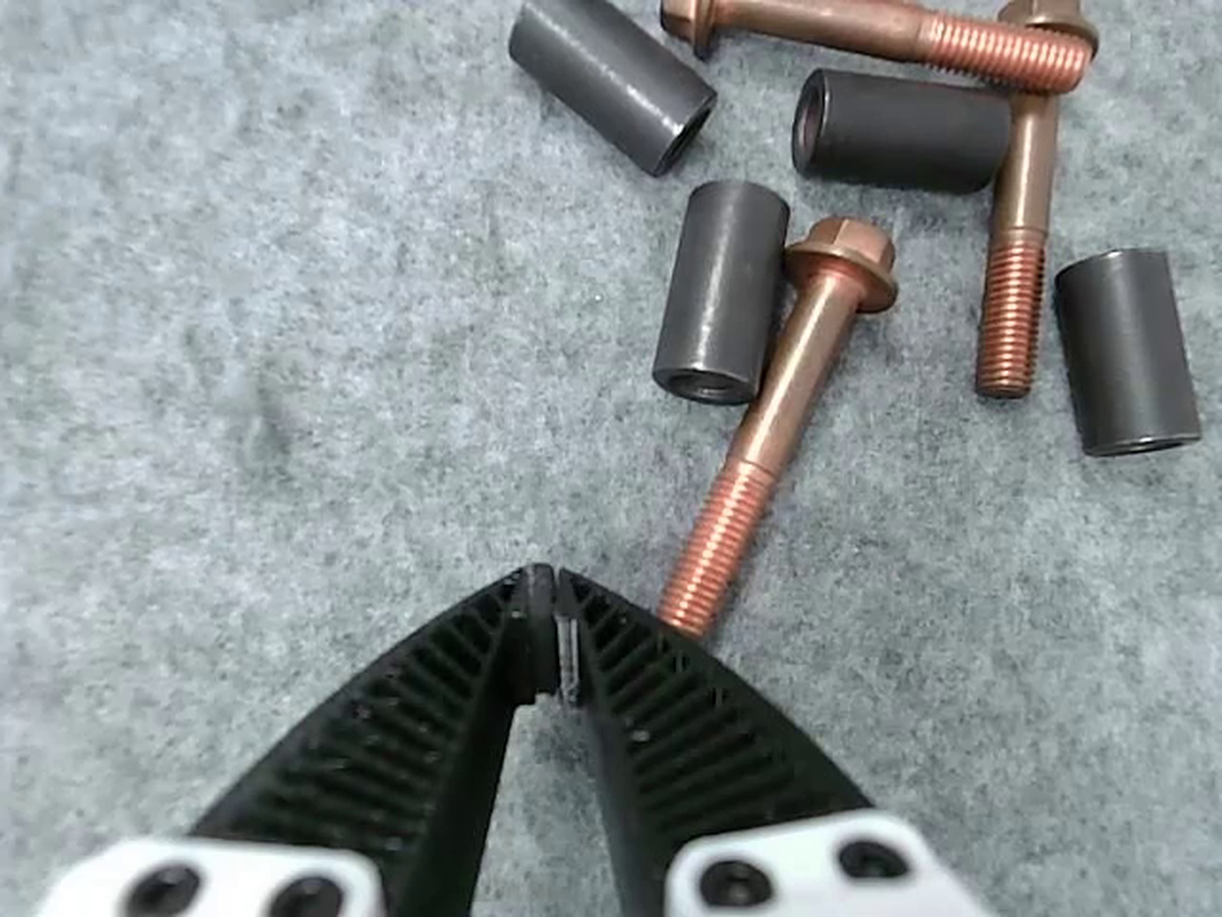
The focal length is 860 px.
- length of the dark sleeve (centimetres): 3.6
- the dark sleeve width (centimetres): 1.8
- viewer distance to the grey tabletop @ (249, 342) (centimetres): 14.9
